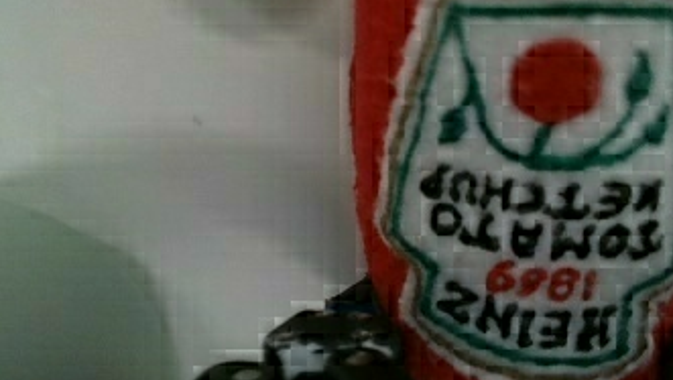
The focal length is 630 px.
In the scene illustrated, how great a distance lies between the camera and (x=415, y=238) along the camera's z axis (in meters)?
0.115

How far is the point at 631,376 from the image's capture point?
0.120m

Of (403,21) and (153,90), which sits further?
(153,90)

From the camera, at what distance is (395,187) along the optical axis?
0.373 feet

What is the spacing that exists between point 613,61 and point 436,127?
31 millimetres

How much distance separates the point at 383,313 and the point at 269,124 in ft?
0.239

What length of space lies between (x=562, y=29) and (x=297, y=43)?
0.308 feet

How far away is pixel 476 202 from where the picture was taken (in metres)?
0.110

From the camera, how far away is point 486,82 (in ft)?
0.341

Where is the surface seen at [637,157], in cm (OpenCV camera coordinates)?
(5.1, -0.6, 10.4)

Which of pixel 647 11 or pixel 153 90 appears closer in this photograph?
pixel 647 11

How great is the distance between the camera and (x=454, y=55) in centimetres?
10.4

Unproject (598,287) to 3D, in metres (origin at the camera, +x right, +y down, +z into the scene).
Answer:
(0.048, 0.018, 0.112)

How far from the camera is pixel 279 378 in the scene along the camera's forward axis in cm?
10.8

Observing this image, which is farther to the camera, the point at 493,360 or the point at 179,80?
the point at 179,80

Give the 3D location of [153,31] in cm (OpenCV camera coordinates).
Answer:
(-5.1, -4.5, 17.9)

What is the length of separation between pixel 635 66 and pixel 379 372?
0.066 m

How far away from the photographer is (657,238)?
109 millimetres

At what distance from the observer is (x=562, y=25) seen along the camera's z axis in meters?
0.099

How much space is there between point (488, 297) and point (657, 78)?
4.8cm

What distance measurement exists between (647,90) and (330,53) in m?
0.097
